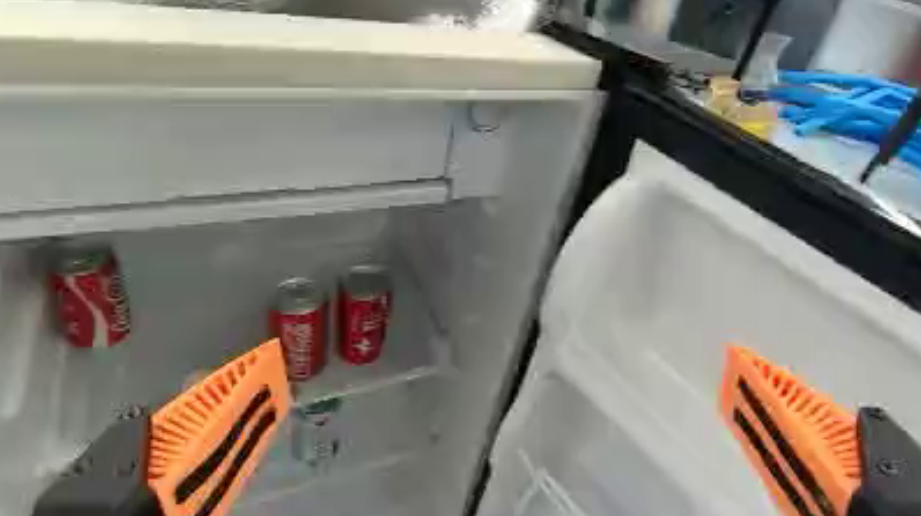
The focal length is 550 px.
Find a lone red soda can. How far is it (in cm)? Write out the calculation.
Location: (91, 299)
Edge pixels: (83, 248), (97, 345)
Apparent size = √((97 − 83)² + (345 − 248)²) = 98 px
Actual size ≈ 10.1 cm
Depth = focal length × actual size ÷ apparent size = 550 × 10.1 ÷ 98 = 56.7 cm
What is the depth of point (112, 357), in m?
0.61
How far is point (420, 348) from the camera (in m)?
0.69
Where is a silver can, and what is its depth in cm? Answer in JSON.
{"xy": [313, 431], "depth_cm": 65.6}
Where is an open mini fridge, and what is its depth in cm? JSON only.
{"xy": [172, 45], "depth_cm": 25.3}
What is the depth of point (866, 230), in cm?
28.1
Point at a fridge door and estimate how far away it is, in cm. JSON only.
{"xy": [739, 274], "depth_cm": 34.1}
